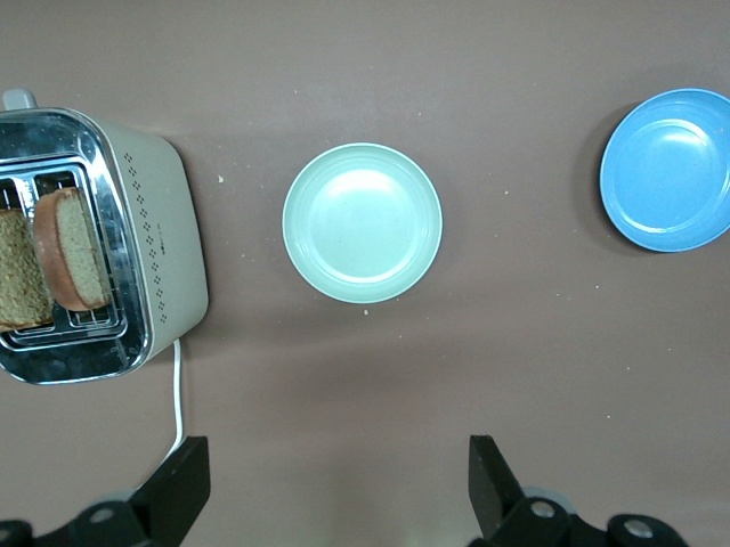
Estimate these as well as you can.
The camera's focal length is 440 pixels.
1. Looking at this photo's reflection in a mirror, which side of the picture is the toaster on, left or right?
Right
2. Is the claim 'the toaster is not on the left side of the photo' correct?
No
